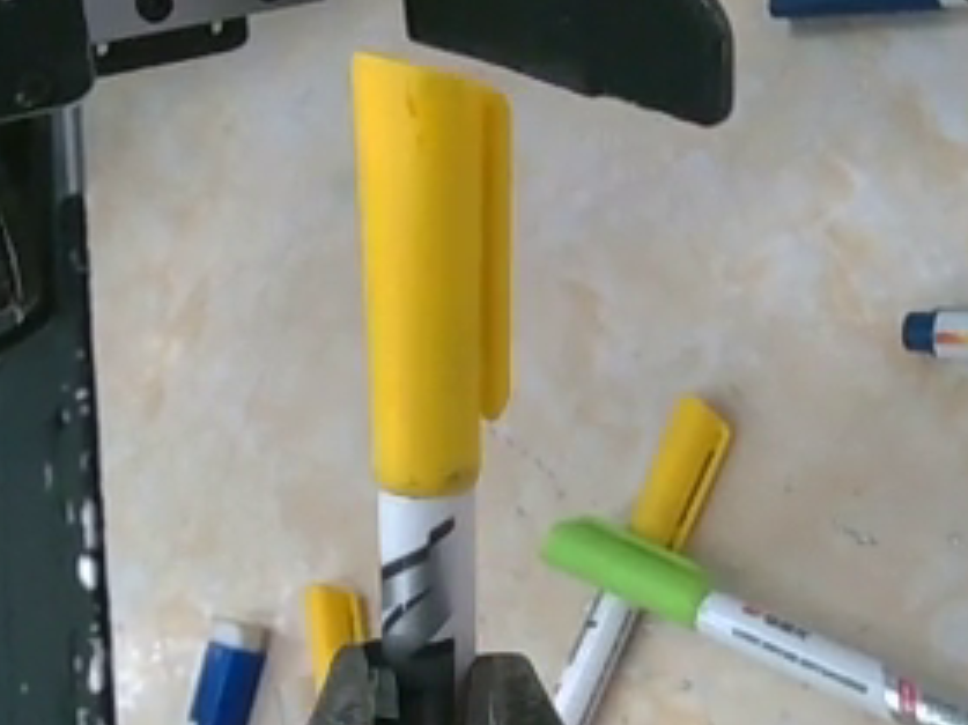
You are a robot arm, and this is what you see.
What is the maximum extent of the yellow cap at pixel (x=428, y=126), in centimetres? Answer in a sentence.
Taking its longest dimension, the yellow cap at pixel (x=428, y=126) measures about 4.0 cm.
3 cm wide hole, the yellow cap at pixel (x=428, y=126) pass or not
yes
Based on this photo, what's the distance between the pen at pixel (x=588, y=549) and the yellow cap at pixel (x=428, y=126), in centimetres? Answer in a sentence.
Going straight from the pen at pixel (x=588, y=549) to the yellow cap at pixel (x=428, y=126) covers 19.4 cm.
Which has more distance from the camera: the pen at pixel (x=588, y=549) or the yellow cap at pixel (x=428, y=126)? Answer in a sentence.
Of the yellow cap at pixel (x=428, y=126) and the pen at pixel (x=588, y=549), the camera is farther from the pen.
